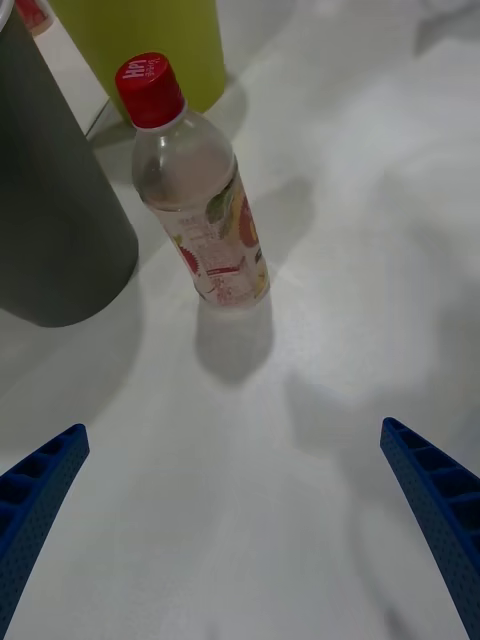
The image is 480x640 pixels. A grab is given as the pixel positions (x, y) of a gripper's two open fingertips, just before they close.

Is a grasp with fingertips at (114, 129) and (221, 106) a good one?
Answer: Yes

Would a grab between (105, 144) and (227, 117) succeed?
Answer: Yes

